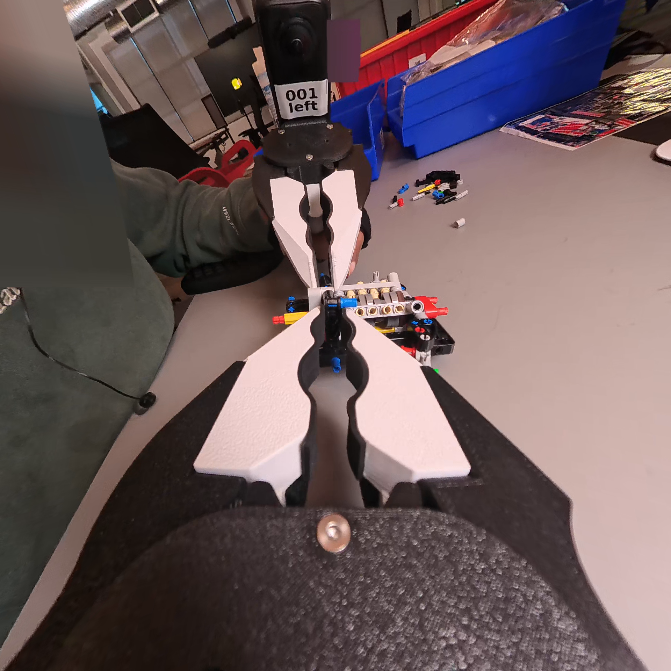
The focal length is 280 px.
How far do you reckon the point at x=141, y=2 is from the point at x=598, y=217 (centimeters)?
Just about 745.3cm.
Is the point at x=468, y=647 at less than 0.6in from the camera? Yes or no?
No.
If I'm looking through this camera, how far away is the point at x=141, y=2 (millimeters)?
About 4464mm.
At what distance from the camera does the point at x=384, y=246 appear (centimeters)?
32.6cm from the camera.
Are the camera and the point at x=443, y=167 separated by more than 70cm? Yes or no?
No.
